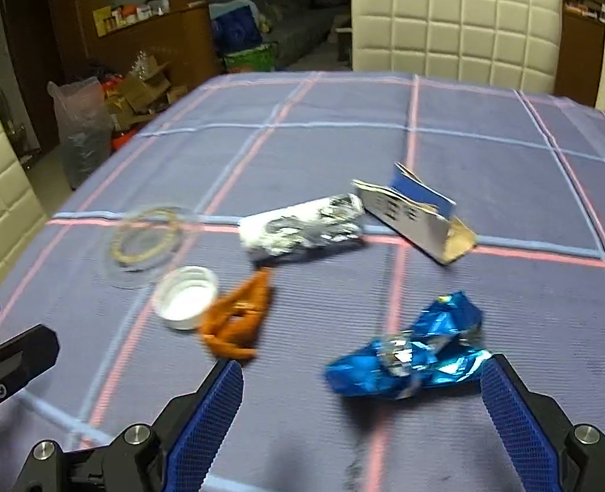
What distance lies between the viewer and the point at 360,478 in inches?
4.99

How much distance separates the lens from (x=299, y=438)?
145 millimetres

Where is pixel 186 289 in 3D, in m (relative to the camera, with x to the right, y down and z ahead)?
(-0.071, 0.025, 0.211)

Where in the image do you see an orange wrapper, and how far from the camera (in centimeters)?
(240, 320), 18.7 centimeters

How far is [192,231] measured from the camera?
263mm

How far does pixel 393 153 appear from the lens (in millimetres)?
312

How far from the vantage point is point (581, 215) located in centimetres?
22.5

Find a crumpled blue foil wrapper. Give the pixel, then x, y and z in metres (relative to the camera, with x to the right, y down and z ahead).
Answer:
(409, 352), at (0.043, 0.044, 0.138)

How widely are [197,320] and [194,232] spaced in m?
0.088

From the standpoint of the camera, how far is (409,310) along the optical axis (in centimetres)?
18.8

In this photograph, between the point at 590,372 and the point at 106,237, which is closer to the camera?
the point at 590,372

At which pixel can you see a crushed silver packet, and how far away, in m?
(301, 232), 0.215 m

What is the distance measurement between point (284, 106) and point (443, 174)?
0.232 metres

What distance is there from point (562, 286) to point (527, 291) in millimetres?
28

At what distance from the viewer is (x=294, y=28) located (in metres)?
3.329

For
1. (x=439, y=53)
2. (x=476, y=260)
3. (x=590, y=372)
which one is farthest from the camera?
(x=439, y=53)

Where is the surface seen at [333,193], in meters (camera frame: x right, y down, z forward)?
(0.023, -0.040, 0.274)

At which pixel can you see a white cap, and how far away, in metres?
(185, 297), 0.208 metres

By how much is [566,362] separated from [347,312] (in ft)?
0.408

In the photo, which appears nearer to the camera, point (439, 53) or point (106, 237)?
point (106, 237)

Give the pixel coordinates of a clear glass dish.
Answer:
[147, 242]

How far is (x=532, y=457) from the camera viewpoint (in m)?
0.064
